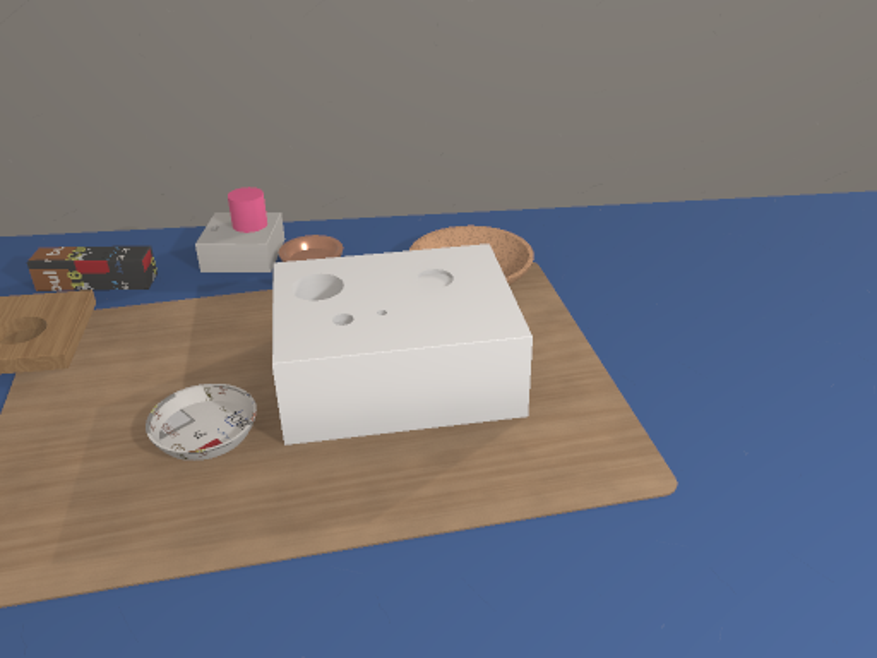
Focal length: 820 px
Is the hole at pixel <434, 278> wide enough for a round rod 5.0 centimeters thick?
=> Nope
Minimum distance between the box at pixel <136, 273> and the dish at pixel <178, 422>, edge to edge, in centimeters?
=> 18.8 centimeters
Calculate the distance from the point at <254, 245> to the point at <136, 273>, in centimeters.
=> 10.9 centimeters
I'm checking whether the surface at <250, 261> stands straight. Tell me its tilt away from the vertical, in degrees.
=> 0 degrees
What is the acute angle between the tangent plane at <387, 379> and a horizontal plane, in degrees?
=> 90 degrees
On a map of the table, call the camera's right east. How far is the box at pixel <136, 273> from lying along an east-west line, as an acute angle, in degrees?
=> 0 degrees
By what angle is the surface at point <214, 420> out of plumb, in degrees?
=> 90 degrees
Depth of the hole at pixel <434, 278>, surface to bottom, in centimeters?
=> 0.4 centimeters
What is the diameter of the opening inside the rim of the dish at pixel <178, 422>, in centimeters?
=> 7.2 centimeters
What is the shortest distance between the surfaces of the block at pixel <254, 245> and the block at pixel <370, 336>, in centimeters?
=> 11.6 centimeters
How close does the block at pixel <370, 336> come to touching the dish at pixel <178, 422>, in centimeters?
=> 1.8 centimeters
